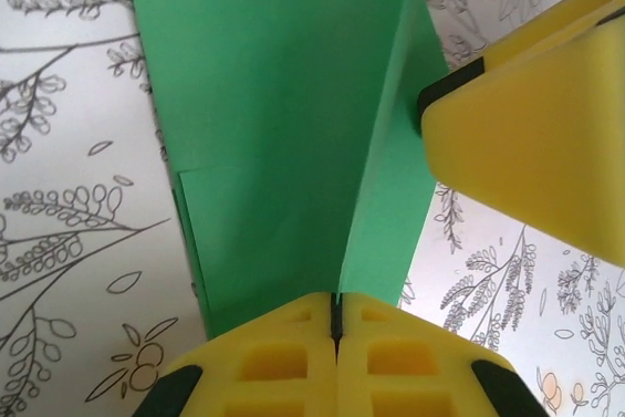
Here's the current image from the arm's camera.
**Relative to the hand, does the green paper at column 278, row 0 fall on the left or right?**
Left

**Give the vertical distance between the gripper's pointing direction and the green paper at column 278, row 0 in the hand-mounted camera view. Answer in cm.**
Up by 6.0 cm

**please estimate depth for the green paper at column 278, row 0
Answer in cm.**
10.7 cm

